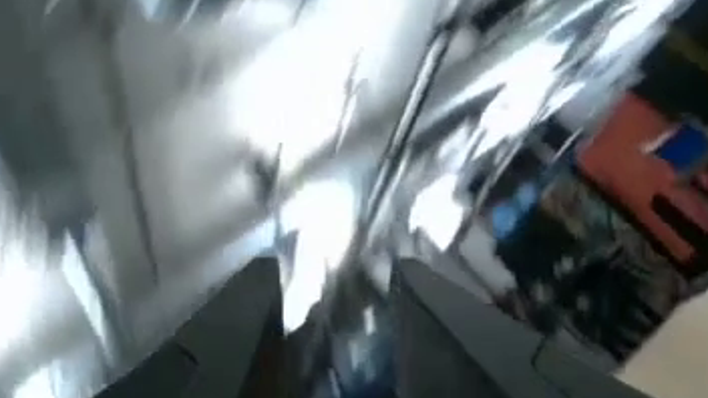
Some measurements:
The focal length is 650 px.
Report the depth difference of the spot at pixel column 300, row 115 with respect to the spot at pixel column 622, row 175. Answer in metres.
-1.73 m.

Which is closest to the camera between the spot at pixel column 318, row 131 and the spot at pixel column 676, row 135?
The spot at pixel column 318, row 131.

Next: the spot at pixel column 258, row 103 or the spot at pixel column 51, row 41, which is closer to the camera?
The spot at pixel column 51, row 41.

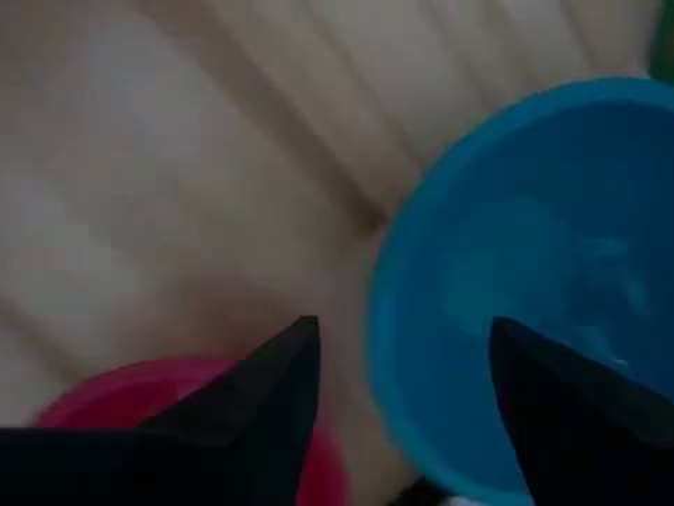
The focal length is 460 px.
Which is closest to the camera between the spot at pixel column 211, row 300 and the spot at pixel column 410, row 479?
The spot at pixel column 211, row 300.

